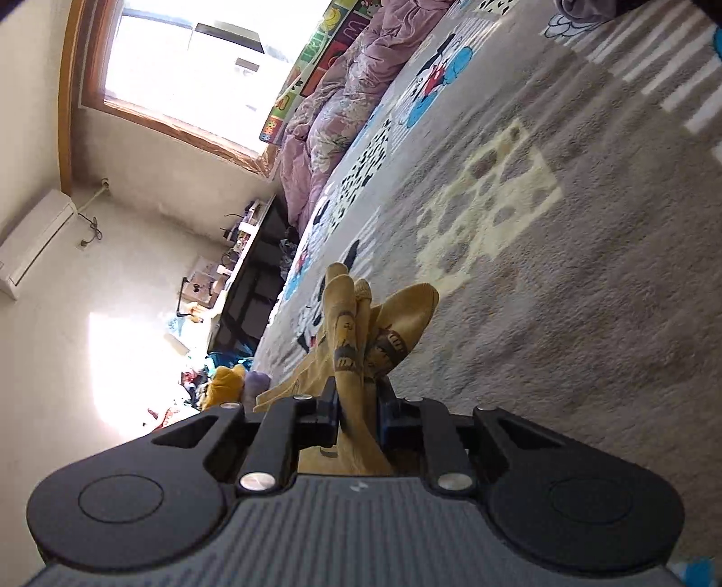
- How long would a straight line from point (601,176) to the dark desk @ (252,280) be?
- 2.36 m
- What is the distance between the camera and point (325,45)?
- 1.21 m
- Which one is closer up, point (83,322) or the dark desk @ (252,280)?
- Point (83,322)
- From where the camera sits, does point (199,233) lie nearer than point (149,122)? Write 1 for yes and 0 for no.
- 0
